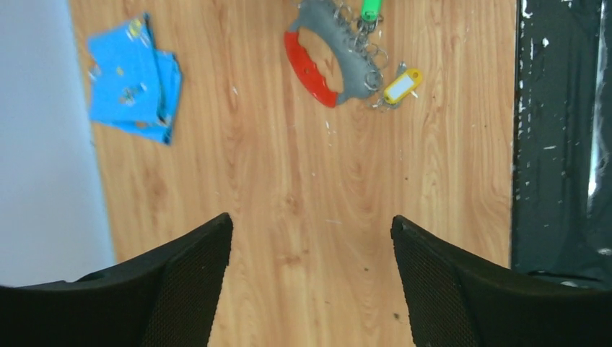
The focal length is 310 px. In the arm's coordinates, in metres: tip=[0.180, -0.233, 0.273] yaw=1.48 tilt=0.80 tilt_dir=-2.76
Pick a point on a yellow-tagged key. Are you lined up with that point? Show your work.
Yellow-tagged key: at (406, 82)
Going straight down, the gripper lands at: (403, 159)
Gap right in the picture ≈ -0.001 m
Gap up in the picture ≈ 0.090 m
Picture right, in the arm's axes = (cos(yaw), sin(yaw)) = (cos(1.48), sin(1.48)) = (0.091, 0.996)
Picture up, in the arm's axes = (-sin(yaw), cos(yaw)) = (-0.996, 0.091)
Move = gap right * picture right + gap up * picture up = -0.001 * (0.091, 0.996) + 0.090 * (-0.996, 0.091) = (-0.090, 0.007) m
Target = tip + move = (0.180, -0.233) + (-0.090, 0.007) = (0.090, -0.226) m
Distance to move = sqrt((-0.090)^2 + 0.007^2) = 0.090 m
Lined up (within 0.02 m)? 0.090 >= 0.02, so no
